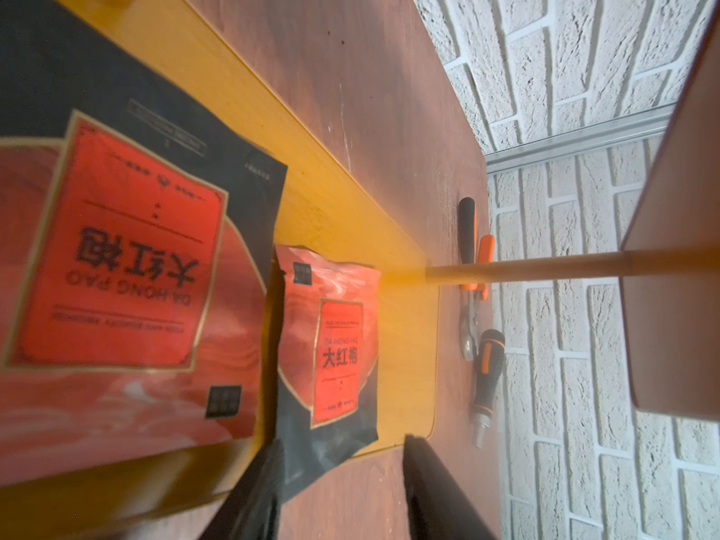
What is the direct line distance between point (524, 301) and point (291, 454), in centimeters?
About 60.0 cm apart.
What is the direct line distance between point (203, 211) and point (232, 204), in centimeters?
About 1.1 cm apart.
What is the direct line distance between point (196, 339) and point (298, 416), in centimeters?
About 5.0 cm apart.
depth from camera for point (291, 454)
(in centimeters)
11.0 cm.
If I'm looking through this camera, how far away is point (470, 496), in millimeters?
It's about 364 mm away.
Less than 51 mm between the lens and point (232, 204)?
No
